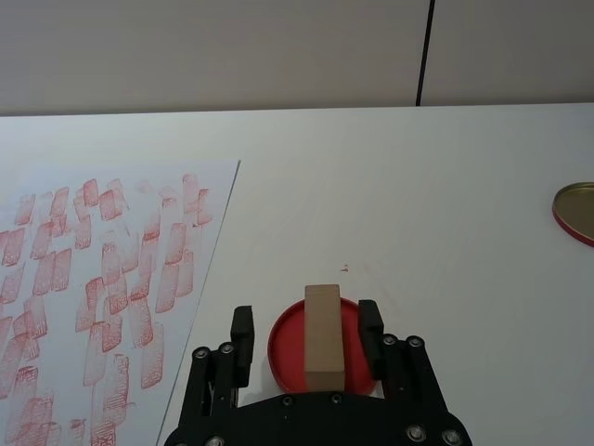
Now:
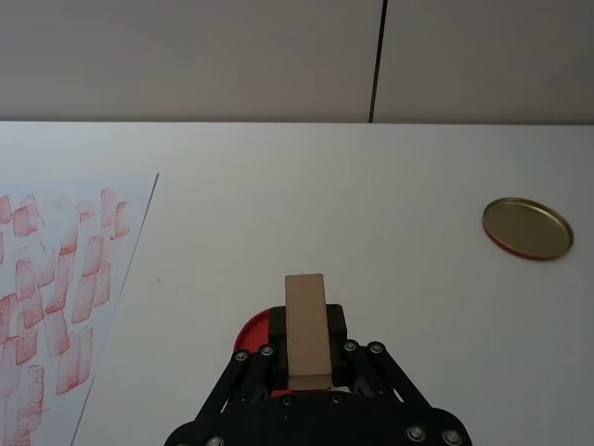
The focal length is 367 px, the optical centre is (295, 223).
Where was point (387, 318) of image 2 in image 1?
[443, 316]
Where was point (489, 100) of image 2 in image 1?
[556, 75]
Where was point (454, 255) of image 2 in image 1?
[519, 247]
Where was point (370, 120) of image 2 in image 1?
[417, 102]
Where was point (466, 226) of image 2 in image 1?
[532, 214]
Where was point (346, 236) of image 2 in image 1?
[394, 225]
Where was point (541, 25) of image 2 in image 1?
out of view
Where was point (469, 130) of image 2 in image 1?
[531, 110]
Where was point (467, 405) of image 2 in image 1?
[544, 421]
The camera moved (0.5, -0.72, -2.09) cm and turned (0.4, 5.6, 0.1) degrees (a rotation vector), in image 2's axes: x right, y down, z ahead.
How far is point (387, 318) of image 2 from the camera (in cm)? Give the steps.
Match in image 1: (443, 316)
Lens distortion: small
Corrected for the turn = (443, 316) rotated by (-0.4, -5.6, -0.1) degrees = (403, 315)
Parallax in x = 403 − 387 = 16 px
Pixels from centre = 403 − 295 = 108 px
Depth = (focal length × move right − pixels from centre × move ahead) / parallax = (367 × 0.5 − 108 × (-2.09)) / 16 = (183.5 − (-225.72)) / 16 = 409.22 / 16 = 25.6 cm
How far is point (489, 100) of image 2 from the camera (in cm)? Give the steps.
Match in image 1: (556, 75)
Lens distortion: small
Corrected for the turn = (556, 75) rotated by (-0.4, -5.6, -0.1) degrees = (505, 86)
Parallax in x = 505 − 489 = 16 px
Pixels from centre = 505 − 295 = 210 px
Depth = (focal length × move right − pixels from centre × move ahead) / parallax = (367 × 0.5 − 210 × (-2.09)) / 16 = (183.5 − (-438.9)) / 16 = 622.4 / 16 = 38.9 cm
